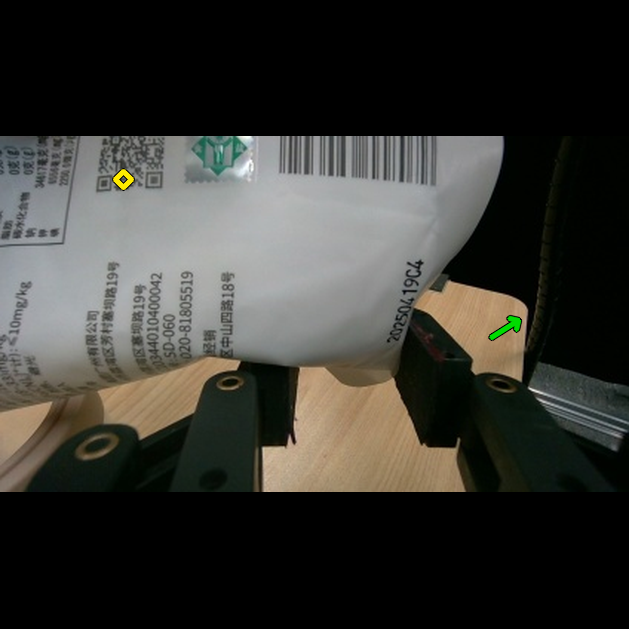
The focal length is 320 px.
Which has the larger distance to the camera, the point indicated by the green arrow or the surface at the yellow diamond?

the point indicated by the green arrow

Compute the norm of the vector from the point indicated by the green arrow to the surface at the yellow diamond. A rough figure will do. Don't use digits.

thirteen inches

